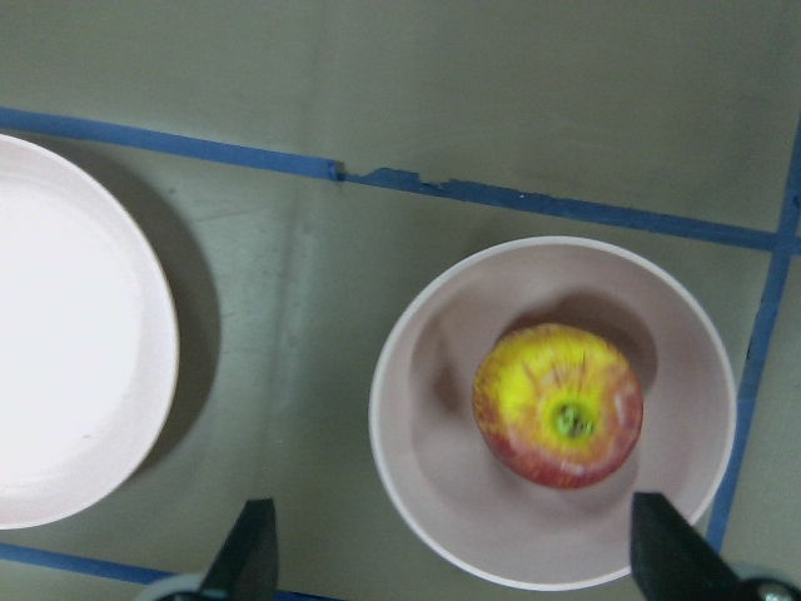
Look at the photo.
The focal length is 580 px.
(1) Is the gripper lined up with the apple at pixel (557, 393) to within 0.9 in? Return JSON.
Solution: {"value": false}
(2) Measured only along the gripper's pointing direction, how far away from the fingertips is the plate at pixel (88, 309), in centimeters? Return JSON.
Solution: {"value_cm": 14.7}
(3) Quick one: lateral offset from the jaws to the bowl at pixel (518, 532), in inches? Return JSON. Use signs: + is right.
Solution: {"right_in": 1.7}
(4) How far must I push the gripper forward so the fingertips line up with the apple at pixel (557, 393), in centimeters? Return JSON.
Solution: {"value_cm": 8.2}
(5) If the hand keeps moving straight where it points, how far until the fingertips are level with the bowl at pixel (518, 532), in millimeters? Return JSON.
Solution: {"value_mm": 110}
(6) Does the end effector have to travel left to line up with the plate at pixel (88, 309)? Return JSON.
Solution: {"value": true}
